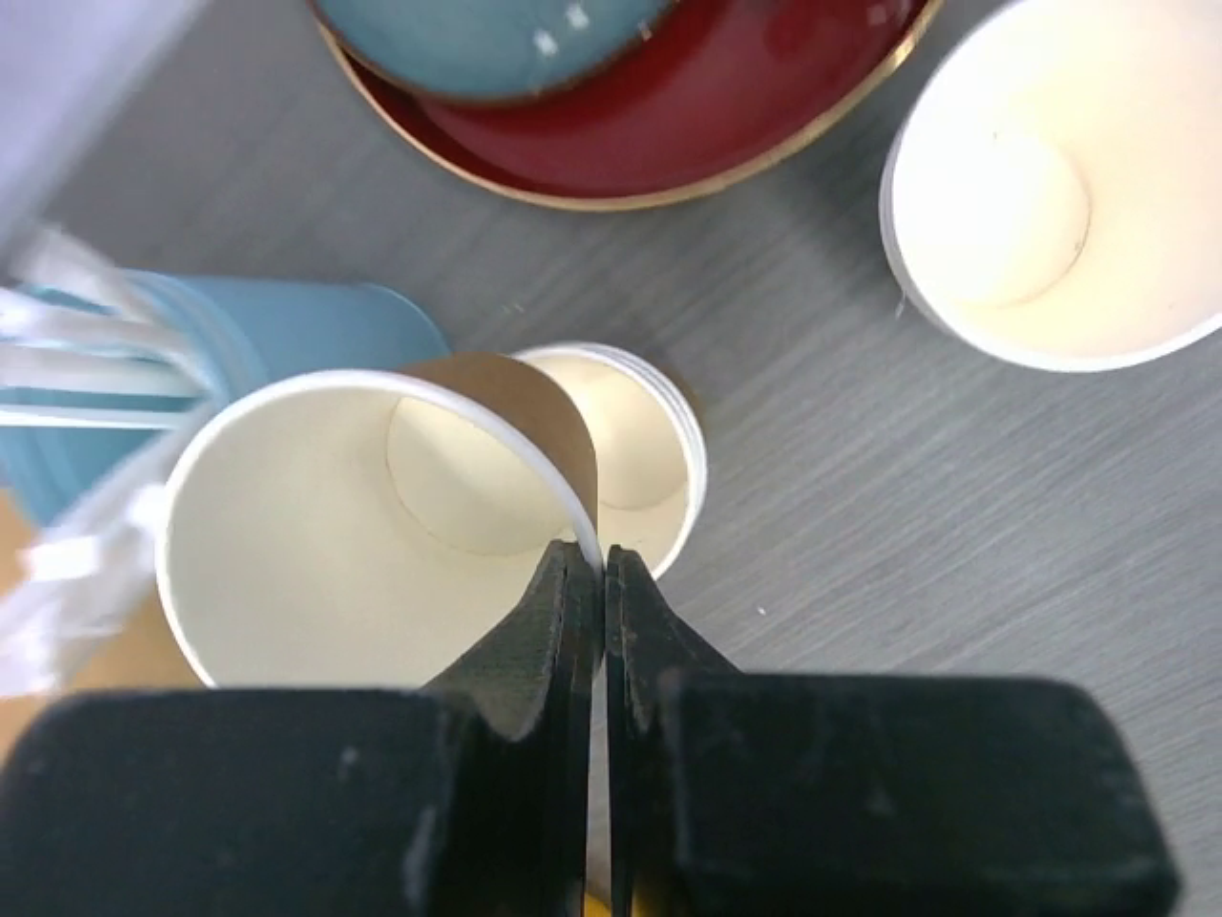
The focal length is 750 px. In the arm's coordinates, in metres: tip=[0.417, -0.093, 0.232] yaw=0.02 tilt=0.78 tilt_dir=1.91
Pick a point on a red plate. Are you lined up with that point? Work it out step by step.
Red plate: pixel (739, 81)
Going straight down, the gripper lands at: (733, 440)
Gap right in the image: about 0.001 m
Gap up in the image: about 0.155 m
Image right, in the arm's axes = (cos(yaw), sin(yaw)) = (cos(0.02), sin(0.02)) = (1.000, 0.020)
Image up, in the arm's axes = (-sin(yaw), cos(yaw)) = (-0.020, 1.000)
Move = gap right * image right + gap up * image up = 0.001 * (1.000, 0.020) + 0.155 * (-0.020, 1.000) = (-0.002, 0.155) m
Goal = tip + move = (0.417, -0.093) + (-0.002, 0.155) = (0.415, 0.062) m
Distance to move = sqrt((-0.002)^2 + 0.155^2) = 0.155 m
Lined up (within 0.02 m)? 0.155 >= 0.02, so no
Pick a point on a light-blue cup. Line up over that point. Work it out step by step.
Light-blue cup: pixel (260, 333)
Going straight down, the gripper lands at: (733, 440)
Gap right in the image: about -0.142 m
Gap up in the image: about 0.046 m
Image right, in the arm's axes = (cos(yaw), sin(yaw)) = (cos(0.02), sin(0.02)) = (1.000, 0.020)
Image up, in the arm's axes = (-sin(yaw), cos(yaw)) = (-0.020, 1.000)
Move = gap right * image right + gap up * image up = -0.142 * (1.000, 0.020) + 0.046 * (-0.020, 1.000) = (-0.143, 0.043) m
Goal = tip + move = (0.417, -0.093) + (-0.143, 0.043) = (0.274, -0.050) m
Distance to move = sqrt((-0.143)^2 + 0.043^2) = 0.149 m
Lined up before moving (within 0.02 m)? 0.149 >= 0.02, so no
